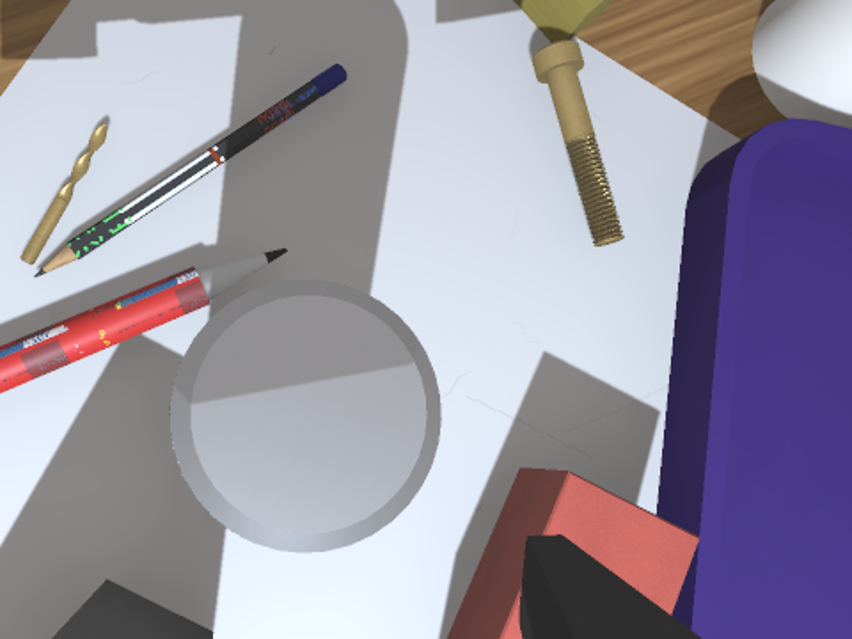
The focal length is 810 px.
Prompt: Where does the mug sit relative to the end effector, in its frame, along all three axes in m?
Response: 0.212 m right, 0.041 m up and 0.214 m forward.

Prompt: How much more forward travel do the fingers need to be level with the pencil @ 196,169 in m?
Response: About 0.194 m along the axis.

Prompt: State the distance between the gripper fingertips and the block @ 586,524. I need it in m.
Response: My estimate: 0.165 m.

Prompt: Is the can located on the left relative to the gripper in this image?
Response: no

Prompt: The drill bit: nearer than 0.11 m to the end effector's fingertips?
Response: no

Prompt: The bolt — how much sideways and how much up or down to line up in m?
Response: Move 0.116 m right and 0.014 m up to align with the bolt.

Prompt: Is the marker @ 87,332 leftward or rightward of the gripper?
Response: The answer is left.

